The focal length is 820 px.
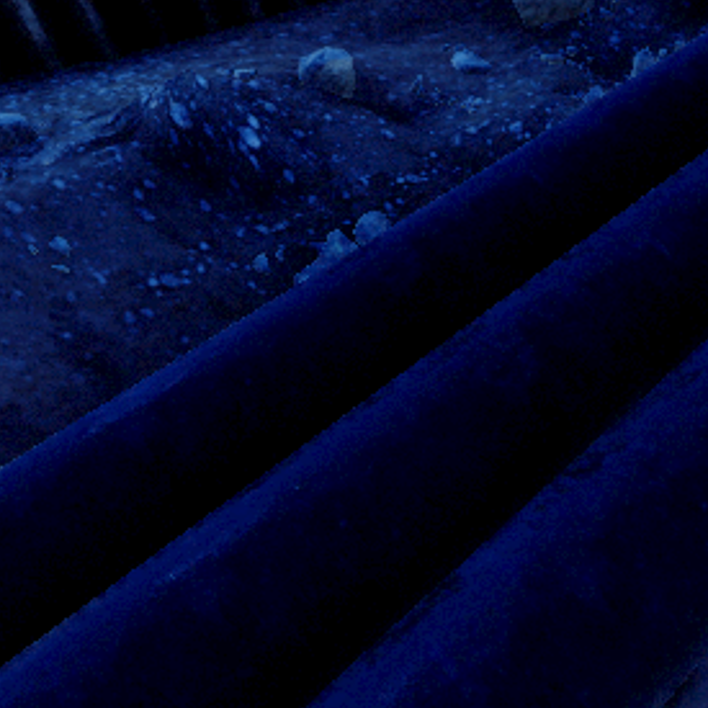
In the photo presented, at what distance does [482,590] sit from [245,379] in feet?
4.65

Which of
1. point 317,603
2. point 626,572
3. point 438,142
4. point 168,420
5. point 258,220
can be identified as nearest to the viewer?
point 626,572

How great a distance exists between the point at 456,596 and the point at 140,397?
1.56 meters

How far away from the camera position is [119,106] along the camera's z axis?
6.33 m

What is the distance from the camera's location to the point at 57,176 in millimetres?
5604

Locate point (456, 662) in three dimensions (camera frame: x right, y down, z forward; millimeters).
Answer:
(263, 760, 1994)

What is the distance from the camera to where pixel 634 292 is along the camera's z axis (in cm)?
300

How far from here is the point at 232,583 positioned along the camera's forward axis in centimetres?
245

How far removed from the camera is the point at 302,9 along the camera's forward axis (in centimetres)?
884

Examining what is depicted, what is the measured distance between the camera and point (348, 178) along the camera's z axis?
616 centimetres

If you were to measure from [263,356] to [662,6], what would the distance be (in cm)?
672

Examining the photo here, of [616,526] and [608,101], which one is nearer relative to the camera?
[616,526]

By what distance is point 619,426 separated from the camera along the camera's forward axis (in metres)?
2.52

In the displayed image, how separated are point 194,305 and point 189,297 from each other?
2.4 inches

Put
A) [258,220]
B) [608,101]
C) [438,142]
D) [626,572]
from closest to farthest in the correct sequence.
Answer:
[626,572] → [608,101] → [258,220] → [438,142]

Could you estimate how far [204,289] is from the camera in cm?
544

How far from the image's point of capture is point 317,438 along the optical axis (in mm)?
2838

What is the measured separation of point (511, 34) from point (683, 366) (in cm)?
615

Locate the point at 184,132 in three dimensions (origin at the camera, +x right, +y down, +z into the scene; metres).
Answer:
(-1.06, -1.47, 5.86)

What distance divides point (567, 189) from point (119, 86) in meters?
4.37

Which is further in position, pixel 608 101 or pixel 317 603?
pixel 608 101

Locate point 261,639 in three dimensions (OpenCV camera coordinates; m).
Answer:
(-0.24, 0.81, 2.40)

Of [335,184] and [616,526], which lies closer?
[616,526]
